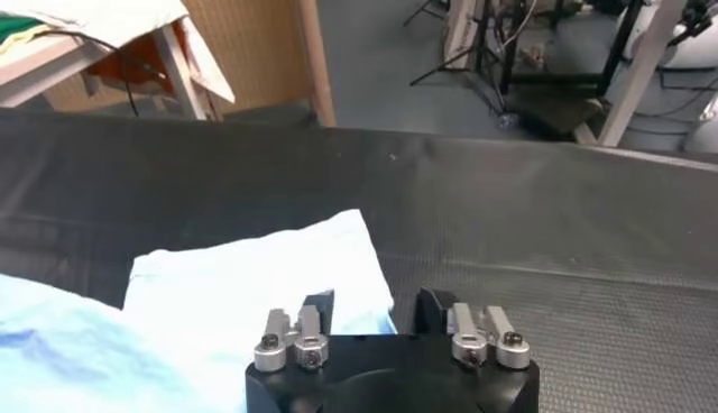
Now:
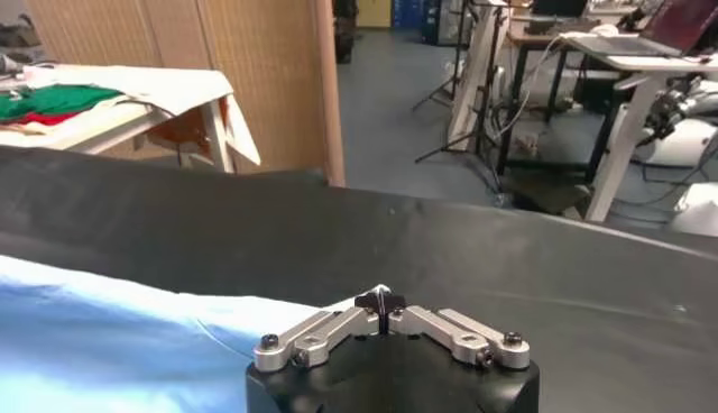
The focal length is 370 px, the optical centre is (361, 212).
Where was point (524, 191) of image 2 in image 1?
[531, 110]
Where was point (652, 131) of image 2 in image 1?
[683, 29]
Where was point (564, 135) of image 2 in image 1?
[573, 42]
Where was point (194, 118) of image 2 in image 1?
[145, 50]
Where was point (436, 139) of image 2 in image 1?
[432, 58]
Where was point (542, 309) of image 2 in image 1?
[620, 295]
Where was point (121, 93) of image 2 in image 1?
[40, 22]
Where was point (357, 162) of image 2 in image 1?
[346, 90]
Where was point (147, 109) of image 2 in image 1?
[77, 42]
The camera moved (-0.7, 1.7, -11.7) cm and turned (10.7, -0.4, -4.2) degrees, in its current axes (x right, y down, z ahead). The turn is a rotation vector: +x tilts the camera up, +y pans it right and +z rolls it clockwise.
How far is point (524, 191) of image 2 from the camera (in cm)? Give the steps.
Match in image 1: (531, 110)
Lens distortion: small
With the camera's turn undone = (531, 110) rotated by (-10.7, 0.4, 4.2) degrees = (533, 194)
Disparity in x = 533 - 524 = 9 px, too small to triangulate
Depth by eye ≈ 185.9 cm
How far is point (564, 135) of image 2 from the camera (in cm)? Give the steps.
Match in image 1: (573, 42)
Lens distortion: small
With the camera's turn undone = (573, 42) rotated by (-10.7, 0.4, 4.2) degrees = (572, 134)
Disparity in x = 572 - 564 = 8 px, too small to triangulate
Depth by eye ≈ 269.6 cm
